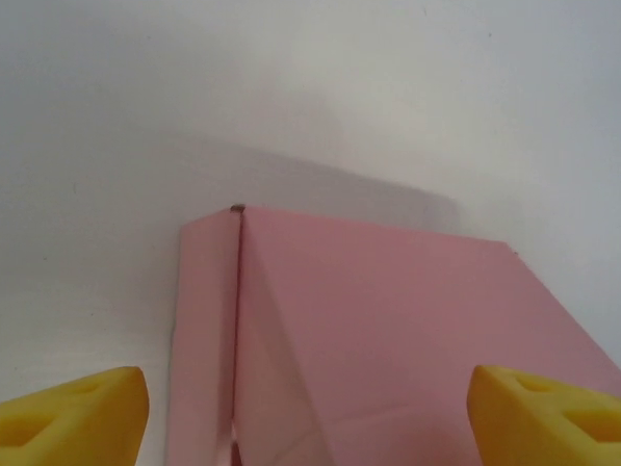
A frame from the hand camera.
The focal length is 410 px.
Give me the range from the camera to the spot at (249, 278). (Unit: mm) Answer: 111 mm
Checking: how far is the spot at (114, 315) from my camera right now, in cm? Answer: 13.1 cm
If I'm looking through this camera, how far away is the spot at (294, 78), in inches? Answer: 7.0 in
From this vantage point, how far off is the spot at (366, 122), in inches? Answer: 7.8 in
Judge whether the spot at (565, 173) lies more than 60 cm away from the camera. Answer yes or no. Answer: no
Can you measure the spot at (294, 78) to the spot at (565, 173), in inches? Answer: 9.7 in
